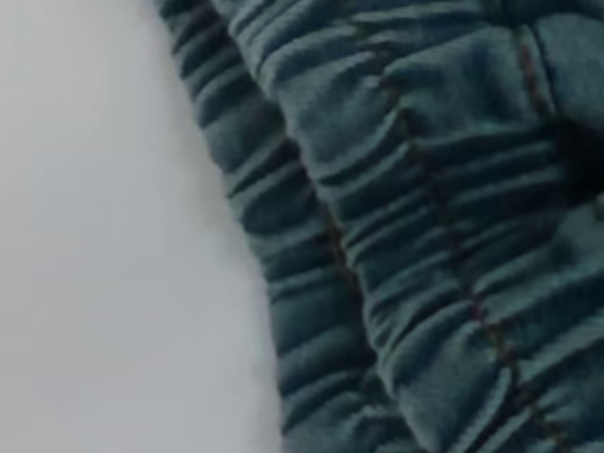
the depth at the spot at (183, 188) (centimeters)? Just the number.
22.7
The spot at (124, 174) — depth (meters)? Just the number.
0.230
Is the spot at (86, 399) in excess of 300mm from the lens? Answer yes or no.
no
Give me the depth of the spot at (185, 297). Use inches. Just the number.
8.9
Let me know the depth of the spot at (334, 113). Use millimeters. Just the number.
200
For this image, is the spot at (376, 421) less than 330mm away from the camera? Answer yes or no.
yes
